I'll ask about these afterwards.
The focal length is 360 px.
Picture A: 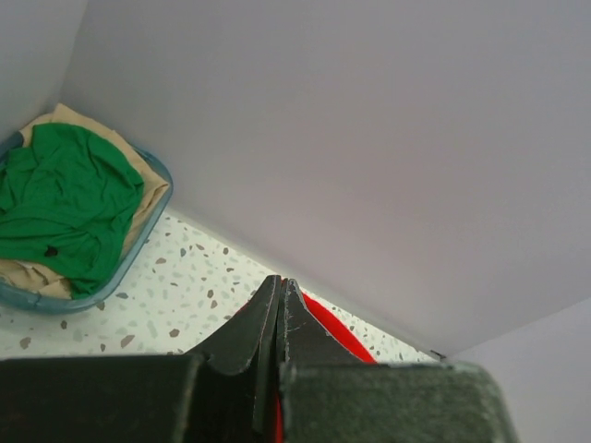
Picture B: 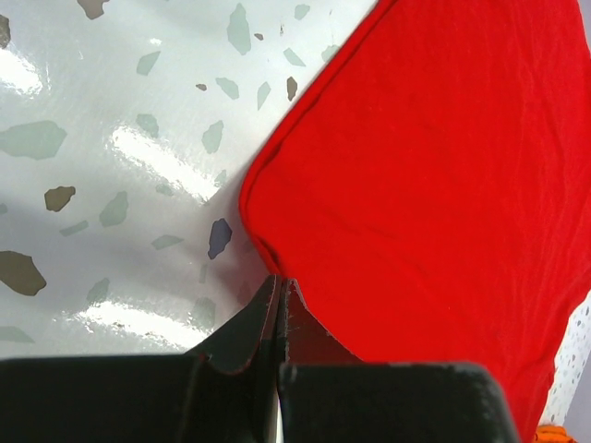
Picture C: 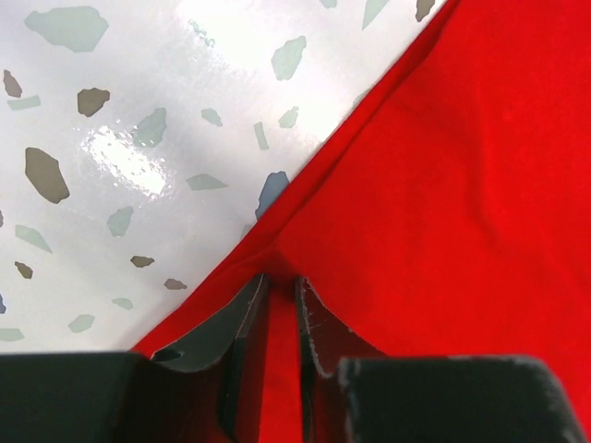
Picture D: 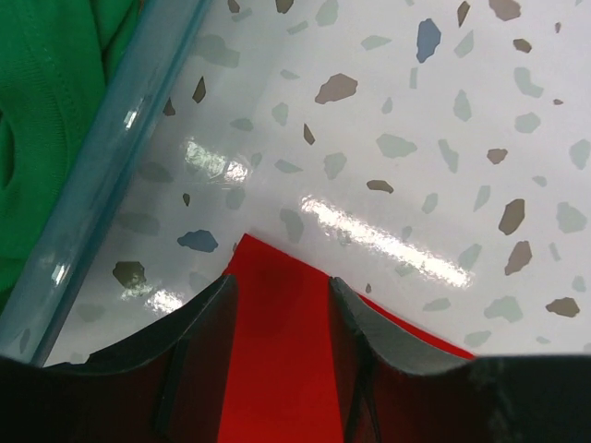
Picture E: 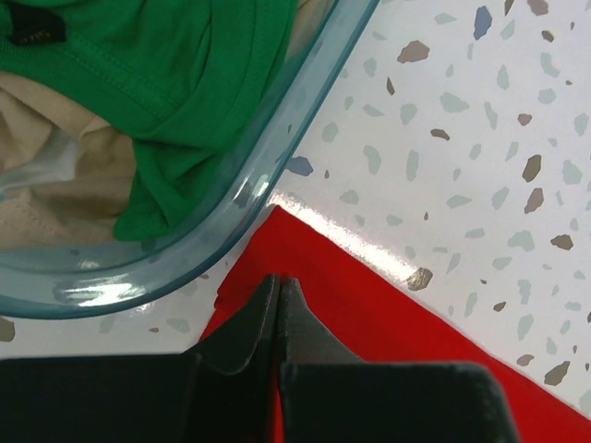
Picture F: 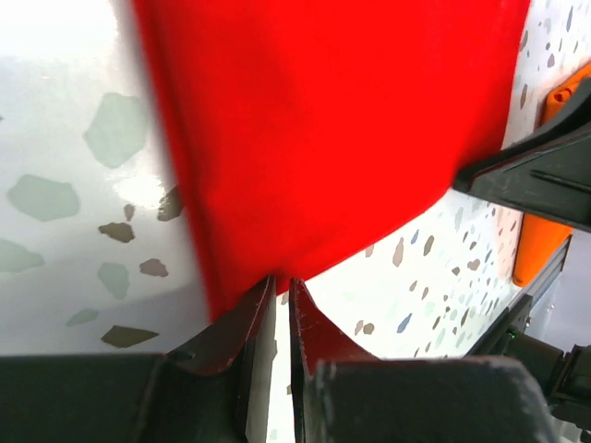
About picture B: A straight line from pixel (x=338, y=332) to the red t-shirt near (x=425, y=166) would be 144 millimeters long.
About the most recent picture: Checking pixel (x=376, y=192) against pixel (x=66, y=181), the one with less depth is pixel (x=66, y=181).
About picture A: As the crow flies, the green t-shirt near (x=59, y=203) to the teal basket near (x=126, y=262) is 140 millimeters.
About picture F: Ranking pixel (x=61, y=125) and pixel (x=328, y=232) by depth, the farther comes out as pixel (x=328, y=232).
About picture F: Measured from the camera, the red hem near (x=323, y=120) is 147 millimeters away.
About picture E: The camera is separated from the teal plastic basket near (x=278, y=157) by 211 millimeters.
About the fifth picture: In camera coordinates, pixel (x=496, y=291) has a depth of 250 millimeters.
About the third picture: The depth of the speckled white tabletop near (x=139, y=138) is 133 millimeters.
